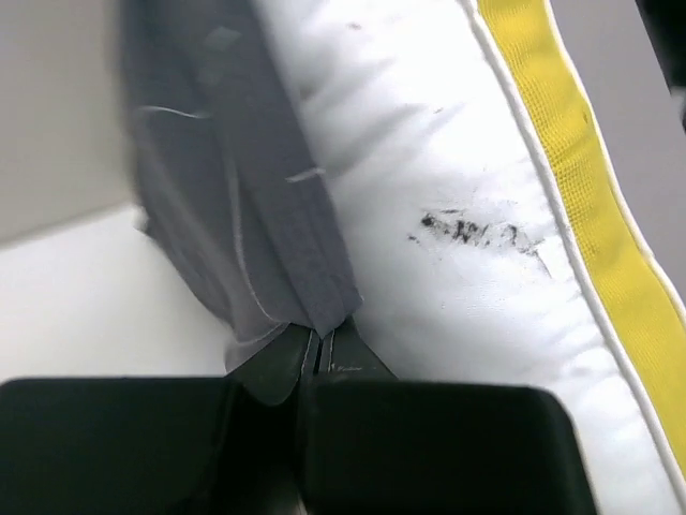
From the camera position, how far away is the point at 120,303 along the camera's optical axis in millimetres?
597

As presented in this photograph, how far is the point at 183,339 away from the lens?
593 mm

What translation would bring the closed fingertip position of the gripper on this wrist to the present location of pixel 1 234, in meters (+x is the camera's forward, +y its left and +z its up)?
(0.407, 0.451, 0.053)

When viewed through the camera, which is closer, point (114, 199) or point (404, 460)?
point (404, 460)

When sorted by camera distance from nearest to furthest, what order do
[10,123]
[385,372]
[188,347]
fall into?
[385,372]
[10,123]
[188,347]

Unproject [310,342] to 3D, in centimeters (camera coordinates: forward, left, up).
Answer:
(10.0, 0.8, -1.9)

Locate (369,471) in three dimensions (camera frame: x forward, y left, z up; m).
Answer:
(0.030, -0.002, -0.015)

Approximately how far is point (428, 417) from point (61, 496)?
2.7 cm

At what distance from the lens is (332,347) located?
0.321ft

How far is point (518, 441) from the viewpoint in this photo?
0.102 ft

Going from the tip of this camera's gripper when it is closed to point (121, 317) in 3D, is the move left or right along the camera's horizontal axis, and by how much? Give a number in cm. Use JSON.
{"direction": "left", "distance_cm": 30.4}

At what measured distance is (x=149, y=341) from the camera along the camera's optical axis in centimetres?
57.7

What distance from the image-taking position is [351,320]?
11.8 cm

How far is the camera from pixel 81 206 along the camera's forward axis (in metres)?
0.61

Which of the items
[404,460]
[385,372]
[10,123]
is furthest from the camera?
[10,123]

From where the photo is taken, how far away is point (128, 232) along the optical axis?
2.179ft

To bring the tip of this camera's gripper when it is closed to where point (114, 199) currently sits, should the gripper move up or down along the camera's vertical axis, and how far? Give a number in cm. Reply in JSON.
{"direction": "up", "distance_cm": 11.1}

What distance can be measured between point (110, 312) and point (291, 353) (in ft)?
1.93

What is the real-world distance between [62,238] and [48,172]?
128 mm

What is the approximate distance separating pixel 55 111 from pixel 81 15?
115mm

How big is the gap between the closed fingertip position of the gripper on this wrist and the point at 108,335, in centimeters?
52.8

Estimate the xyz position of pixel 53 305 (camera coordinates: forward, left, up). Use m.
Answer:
(0.569, 0.396, -0.060)

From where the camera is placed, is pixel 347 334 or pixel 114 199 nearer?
pixel 347 334

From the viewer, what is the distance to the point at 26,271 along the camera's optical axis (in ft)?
1.91

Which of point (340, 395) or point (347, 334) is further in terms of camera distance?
point (347, 334)

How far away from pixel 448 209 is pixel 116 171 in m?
0.61

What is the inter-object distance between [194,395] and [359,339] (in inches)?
2.86
